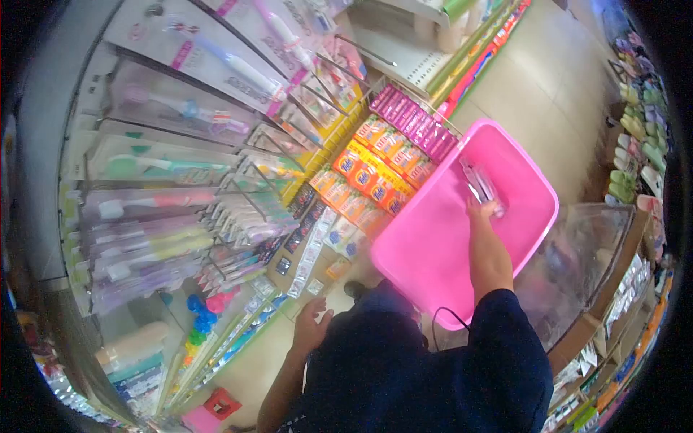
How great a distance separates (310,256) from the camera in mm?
828

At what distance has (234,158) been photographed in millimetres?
298

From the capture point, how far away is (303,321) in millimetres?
454

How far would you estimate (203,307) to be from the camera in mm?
538

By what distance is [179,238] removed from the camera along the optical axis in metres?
0.242

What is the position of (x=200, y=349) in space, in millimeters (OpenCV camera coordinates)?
(-619, 642, 677)

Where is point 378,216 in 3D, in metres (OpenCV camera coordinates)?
(0.126, 0.041, 0.742)

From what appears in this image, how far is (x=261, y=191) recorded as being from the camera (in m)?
0.529

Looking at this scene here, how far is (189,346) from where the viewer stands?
64.4 centimetres

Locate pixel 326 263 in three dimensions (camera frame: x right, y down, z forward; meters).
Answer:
(-0.056, 0.228, 0.829)

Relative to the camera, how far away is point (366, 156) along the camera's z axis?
705 millimetres

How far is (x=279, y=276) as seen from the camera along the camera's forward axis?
85.9 cm

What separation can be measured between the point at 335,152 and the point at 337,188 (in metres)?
0.132
